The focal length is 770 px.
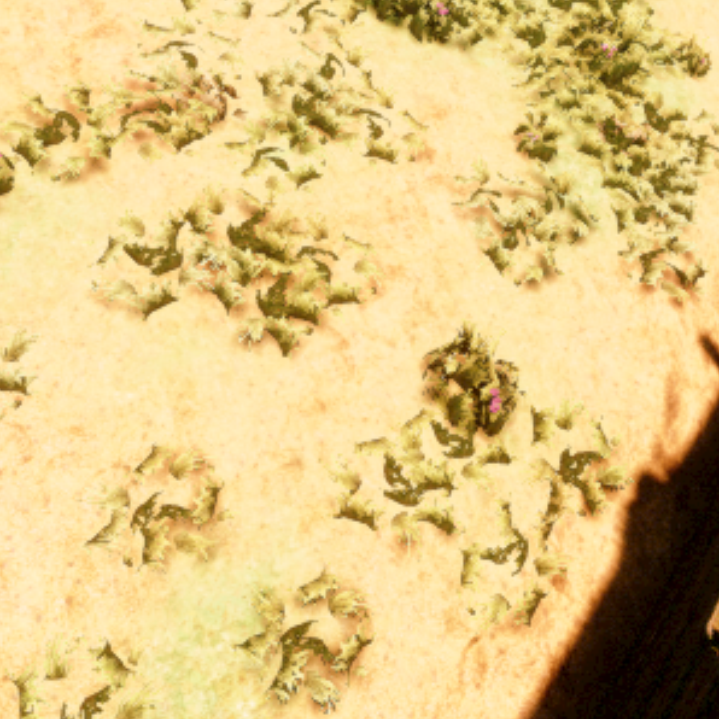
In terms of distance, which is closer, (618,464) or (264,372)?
(264,372)

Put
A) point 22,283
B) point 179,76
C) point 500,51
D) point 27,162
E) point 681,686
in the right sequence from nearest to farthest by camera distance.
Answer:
point 681,686 → point 22,283 → point 27,162 → point 179,76 → point 500,51

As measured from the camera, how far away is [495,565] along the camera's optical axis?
5.14m

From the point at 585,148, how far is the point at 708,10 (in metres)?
3.07

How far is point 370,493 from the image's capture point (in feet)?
16.6

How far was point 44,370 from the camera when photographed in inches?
193

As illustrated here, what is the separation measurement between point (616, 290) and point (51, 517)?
14.9ft

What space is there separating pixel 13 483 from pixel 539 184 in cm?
470

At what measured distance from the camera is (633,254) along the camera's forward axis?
6.47m

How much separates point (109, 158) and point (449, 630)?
408 centimetres

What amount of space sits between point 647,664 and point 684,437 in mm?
1959

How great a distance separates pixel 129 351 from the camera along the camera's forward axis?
5068 mm

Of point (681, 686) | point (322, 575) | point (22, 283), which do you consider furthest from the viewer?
point (22, 283)

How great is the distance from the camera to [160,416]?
492cm

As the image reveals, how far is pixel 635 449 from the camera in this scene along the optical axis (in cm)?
584

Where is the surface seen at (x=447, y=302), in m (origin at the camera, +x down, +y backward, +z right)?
(-0.44, -5.85, 0.68)

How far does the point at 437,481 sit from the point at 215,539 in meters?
1.49

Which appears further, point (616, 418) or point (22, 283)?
point (616, 418)

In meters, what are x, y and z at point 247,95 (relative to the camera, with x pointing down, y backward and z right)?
(-2.16, -6.23, -0.91)

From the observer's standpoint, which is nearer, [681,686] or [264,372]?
[681,686]

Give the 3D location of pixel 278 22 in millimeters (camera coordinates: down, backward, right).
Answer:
(-2954, -6652, -699)

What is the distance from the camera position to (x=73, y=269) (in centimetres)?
524

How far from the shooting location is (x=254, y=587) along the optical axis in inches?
182
